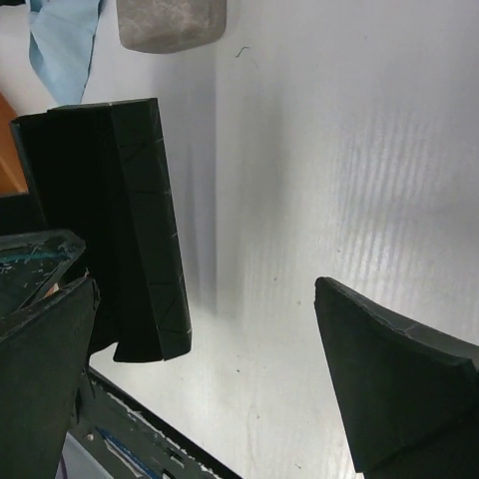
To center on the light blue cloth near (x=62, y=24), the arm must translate left.
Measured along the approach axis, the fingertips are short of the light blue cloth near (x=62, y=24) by 0.258 m.
